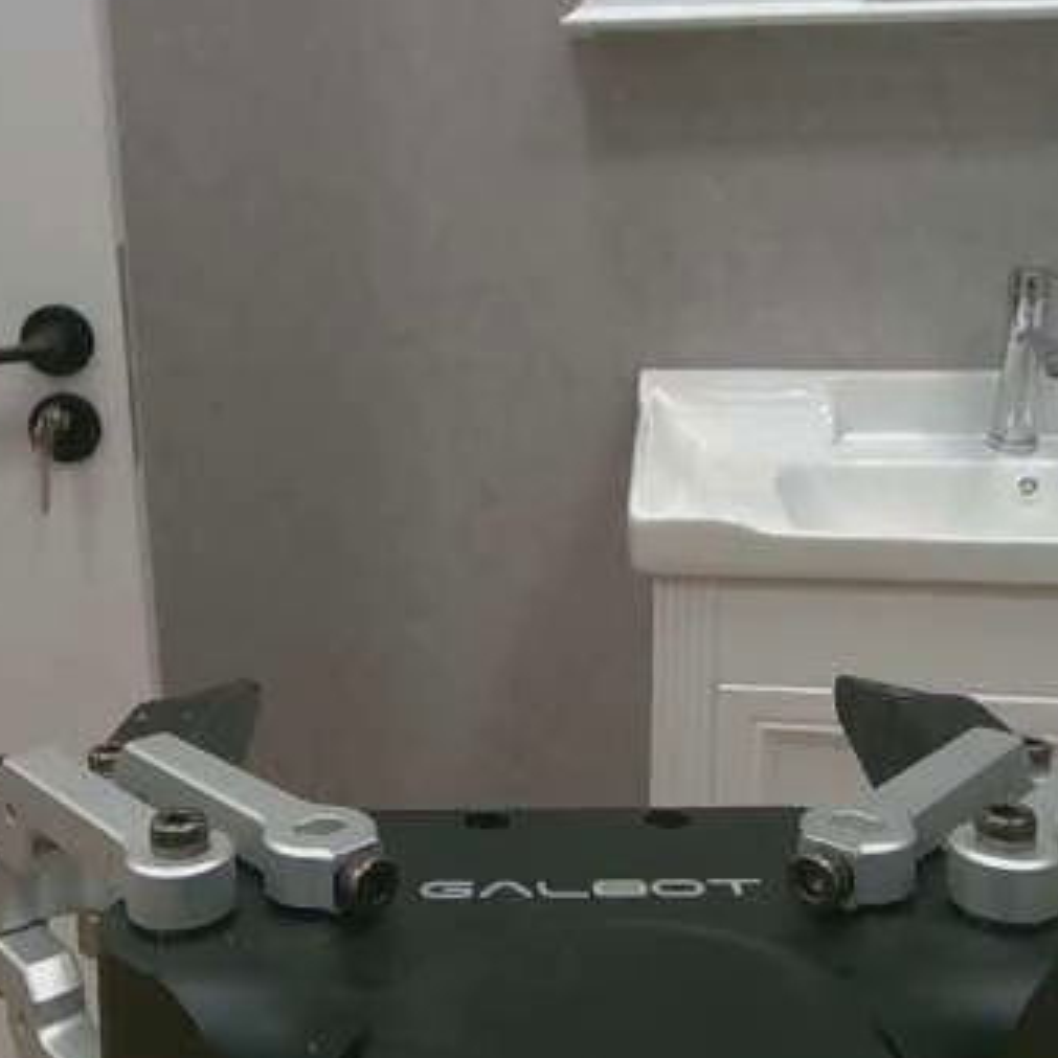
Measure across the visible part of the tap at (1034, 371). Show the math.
True size ≈ 18.9 cm
Edges: (1021, 452), (1050, 273)
Size in pixels = √((1050 - 1021)² + (452 - 273)²) = 181 px
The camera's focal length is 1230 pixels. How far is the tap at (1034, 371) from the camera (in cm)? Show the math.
Depth = focal length · true size / size in pixels = 1230 · 18.9 / 181 = 128.4 cm
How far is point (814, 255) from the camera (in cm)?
133.5
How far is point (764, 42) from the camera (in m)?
1.291
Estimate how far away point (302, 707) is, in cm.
154.8
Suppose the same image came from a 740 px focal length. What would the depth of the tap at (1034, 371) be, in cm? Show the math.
Depth = focal length · true size / size in pixels = 740 · 18.9 / 181 = 77.3 cm
